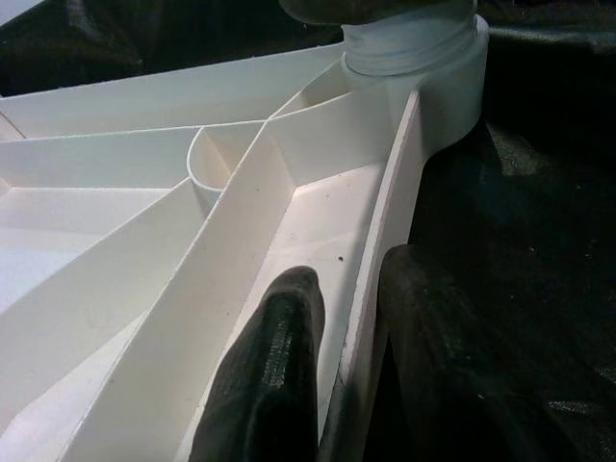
depth reading for the surface at (42, 361):
145 mm
depth reading for the surface at (576, 257):
110 mm
depth reading for the surface at (263, 342):
65 mm
depth reading for the surface at (374, 368):
95 mm
depth reading for the surface at (80, 189):
257 mm
